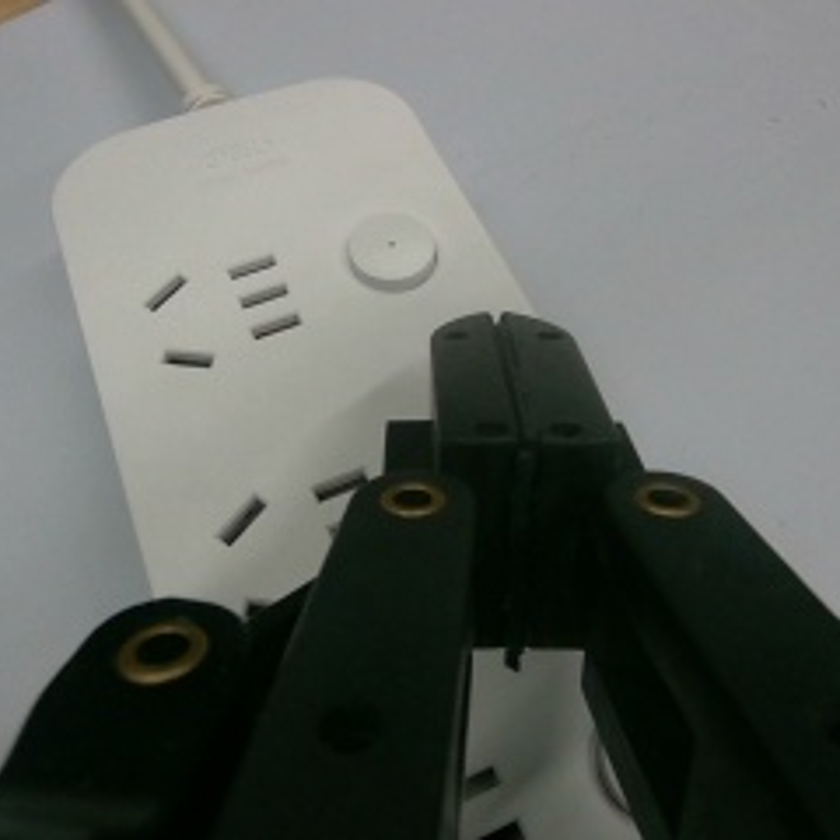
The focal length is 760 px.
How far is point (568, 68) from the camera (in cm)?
19.9
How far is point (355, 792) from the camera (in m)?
0.05
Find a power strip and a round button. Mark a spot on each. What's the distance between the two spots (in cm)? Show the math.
Power strip: pixel (278, 239), depth: about 13.1 cm
Round button: pixel (390, 246), depth: about 12.8 cm
Difference across the image: about 1.9 cm
Depth difference = 13.1 - 12.8 = 0.3 cm
Straight-line distance = sqrt(difference across the image^2 + depth difference^2) = sqrt(1.9^2 + 0.3^2) = 1.9 cm
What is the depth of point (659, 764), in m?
0.07
